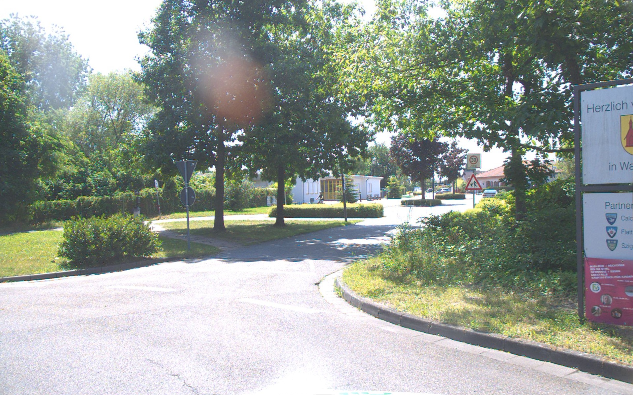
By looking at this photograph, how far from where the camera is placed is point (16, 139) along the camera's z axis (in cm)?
2487

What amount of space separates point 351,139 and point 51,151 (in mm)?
15042

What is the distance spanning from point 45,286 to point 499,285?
821 centimetres

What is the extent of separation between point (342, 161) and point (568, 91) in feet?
55.1

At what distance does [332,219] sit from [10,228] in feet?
53.1

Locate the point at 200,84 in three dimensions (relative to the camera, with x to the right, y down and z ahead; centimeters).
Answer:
(-456, -395, 1999)

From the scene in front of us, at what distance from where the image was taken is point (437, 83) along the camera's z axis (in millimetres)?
15676

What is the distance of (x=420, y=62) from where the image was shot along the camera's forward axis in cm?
1139

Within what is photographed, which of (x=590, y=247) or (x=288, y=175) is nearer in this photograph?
(x=590, y=247)

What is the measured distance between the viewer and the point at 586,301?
5.97 meters

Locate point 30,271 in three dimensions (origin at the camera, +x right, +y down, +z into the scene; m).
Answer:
(-6.48, 1.63, 11.82)

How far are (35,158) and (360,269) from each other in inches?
889

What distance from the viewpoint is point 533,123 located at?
9752 millimetres

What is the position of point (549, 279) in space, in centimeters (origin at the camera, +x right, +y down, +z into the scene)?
(343, 123, 803)

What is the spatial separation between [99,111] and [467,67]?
4045cm

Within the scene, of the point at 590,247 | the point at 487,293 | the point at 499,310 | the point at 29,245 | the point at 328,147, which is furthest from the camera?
the point at 328,147

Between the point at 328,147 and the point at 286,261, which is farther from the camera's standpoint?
the point at 328,147

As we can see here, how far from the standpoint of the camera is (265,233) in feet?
73.8

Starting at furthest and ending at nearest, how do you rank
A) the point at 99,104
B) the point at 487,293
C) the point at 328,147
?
1. the point at 99,104
2. the point at 328,147
3. the point at 487,293

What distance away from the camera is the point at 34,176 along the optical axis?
26.1 m

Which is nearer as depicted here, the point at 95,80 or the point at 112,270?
the point at 112,270

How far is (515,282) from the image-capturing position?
27.0 ft

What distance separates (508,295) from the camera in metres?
7.59
